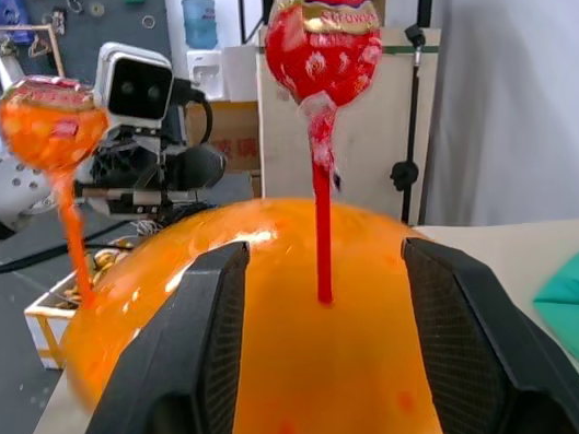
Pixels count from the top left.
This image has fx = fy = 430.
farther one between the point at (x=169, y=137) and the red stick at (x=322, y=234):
point at (x=169, y=137)
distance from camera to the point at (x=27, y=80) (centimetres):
14
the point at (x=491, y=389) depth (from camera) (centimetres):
6
